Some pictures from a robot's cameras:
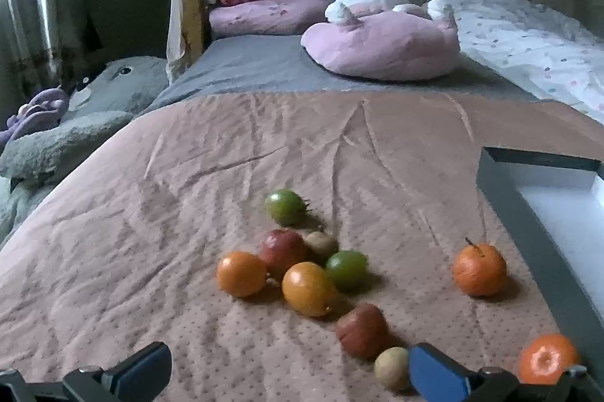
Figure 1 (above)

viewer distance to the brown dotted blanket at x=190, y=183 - 383 mm
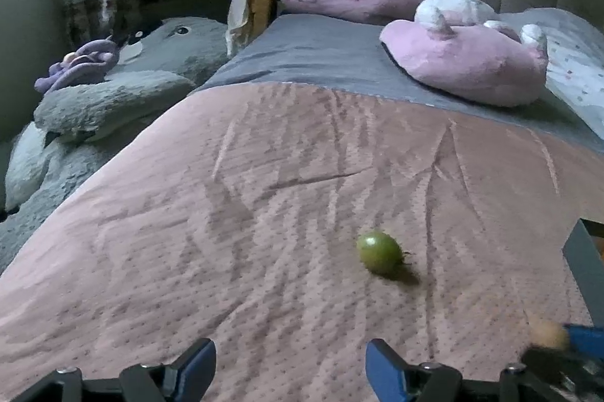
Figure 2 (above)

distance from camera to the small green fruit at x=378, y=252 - 280 mm
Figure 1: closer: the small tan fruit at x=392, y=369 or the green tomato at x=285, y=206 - the small tan fruit
